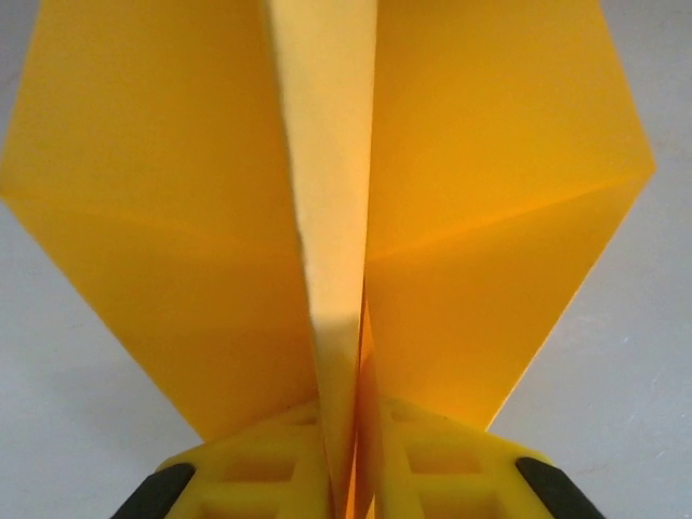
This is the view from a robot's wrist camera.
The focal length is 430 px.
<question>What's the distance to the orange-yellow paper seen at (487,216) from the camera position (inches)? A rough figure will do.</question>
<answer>3</answer>
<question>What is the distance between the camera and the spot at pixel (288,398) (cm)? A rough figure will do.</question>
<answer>9</answer>
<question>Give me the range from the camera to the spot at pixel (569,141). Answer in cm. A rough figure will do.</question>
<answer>8</answer>
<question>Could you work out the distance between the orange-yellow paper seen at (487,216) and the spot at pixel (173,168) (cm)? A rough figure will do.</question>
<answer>6</answer>
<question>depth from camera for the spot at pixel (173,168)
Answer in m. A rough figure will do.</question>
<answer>0.08</answer>
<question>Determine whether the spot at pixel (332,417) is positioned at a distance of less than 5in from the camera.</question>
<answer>yes</answer>
